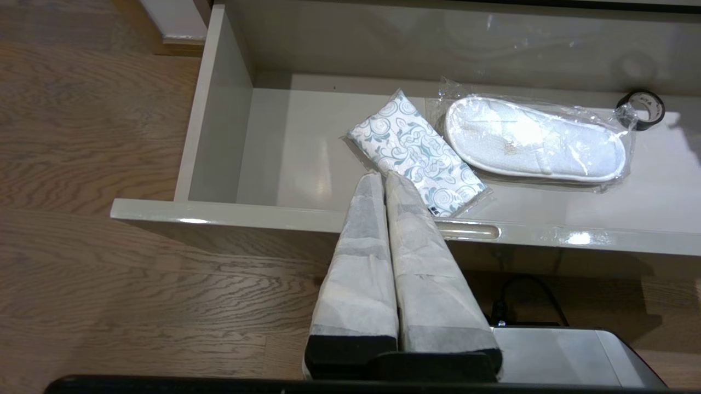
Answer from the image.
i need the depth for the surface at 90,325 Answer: approx. 856 mm
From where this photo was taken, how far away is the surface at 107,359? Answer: approx. 836 mm
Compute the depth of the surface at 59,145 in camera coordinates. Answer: approx. 984 mm
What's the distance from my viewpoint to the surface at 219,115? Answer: approx. 451 mm
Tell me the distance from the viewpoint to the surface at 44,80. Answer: approx. 1044 mm
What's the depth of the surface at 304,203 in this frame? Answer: approx. 534 mm
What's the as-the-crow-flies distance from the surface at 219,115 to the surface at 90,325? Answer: approx. 740 mm
